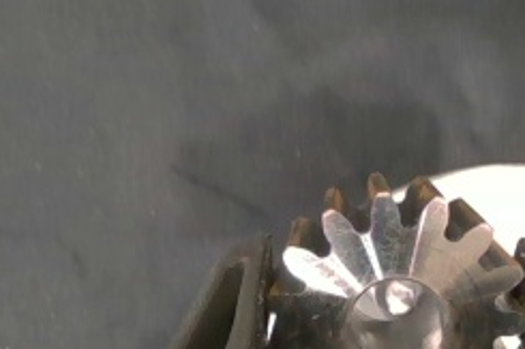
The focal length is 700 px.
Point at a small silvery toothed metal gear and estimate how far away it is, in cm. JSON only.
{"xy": [391, 307], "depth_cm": 11.1}
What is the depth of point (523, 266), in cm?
11.4
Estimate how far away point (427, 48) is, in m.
0.16
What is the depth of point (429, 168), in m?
0.17
